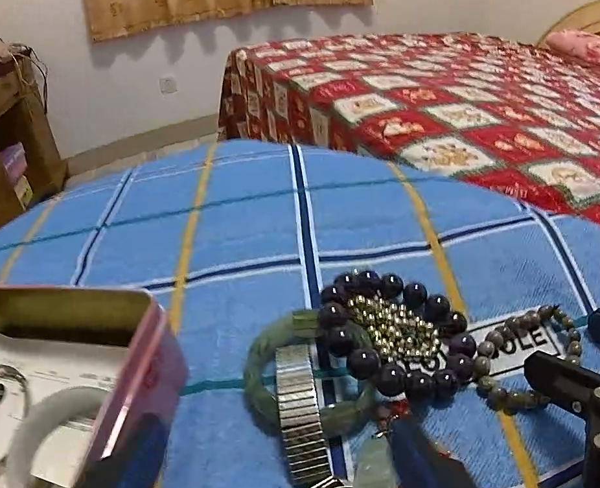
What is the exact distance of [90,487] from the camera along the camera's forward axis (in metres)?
0.067

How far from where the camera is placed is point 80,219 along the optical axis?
304 millimetres

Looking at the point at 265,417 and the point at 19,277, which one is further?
the point at 19,277

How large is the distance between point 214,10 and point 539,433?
2.127 meters

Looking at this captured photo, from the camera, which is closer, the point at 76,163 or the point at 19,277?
the point at 19,277

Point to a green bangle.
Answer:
(265, 382)

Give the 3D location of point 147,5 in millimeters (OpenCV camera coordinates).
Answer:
(-717, -1231, 1631)

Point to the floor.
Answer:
[116,164]

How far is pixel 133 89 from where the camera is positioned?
6.268 ft

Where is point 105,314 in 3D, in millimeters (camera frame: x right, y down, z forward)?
(-97, 33, 180)

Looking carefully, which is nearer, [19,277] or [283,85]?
[19,277]

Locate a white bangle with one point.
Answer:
(45, 440)

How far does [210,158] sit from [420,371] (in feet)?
0.925

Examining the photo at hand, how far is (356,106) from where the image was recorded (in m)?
0.550

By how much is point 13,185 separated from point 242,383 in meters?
1.543

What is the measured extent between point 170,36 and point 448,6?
169.1cm

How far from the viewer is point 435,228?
0.814 feet

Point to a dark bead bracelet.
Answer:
[402, 336]

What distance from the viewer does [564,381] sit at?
131 mm

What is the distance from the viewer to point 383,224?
0.259 meters

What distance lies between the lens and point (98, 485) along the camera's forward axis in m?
0.068

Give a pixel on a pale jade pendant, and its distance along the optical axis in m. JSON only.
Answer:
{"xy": [372, 476], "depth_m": 0.116}
